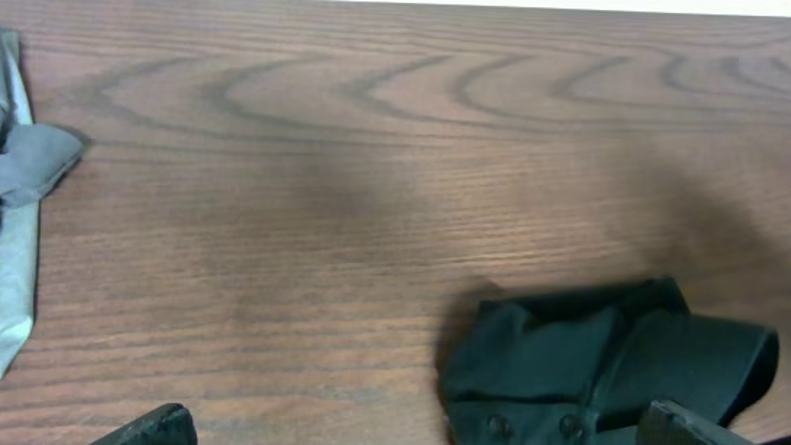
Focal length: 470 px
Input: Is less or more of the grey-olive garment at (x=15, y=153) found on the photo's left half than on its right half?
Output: more
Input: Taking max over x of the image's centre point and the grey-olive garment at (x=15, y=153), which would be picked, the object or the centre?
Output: the centre
